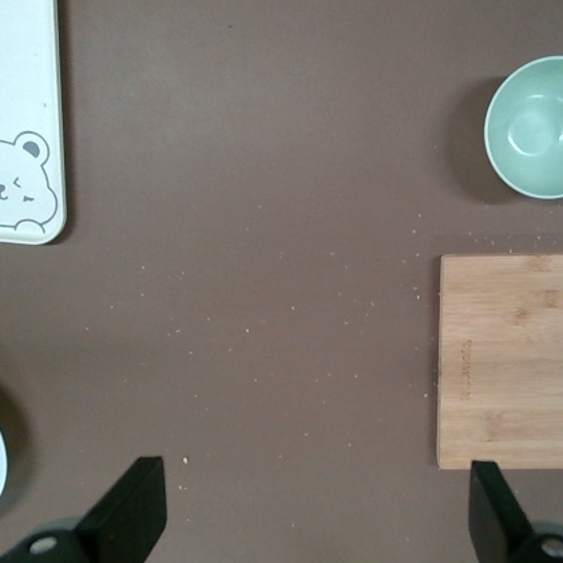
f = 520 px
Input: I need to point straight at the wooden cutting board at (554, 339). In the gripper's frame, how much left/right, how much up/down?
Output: Right: 21.7 cm, down: 3.9 cm
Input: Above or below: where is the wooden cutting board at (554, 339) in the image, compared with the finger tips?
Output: Above
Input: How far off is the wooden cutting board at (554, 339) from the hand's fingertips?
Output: About 42.3 cm
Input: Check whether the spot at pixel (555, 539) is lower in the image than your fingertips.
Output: Yes
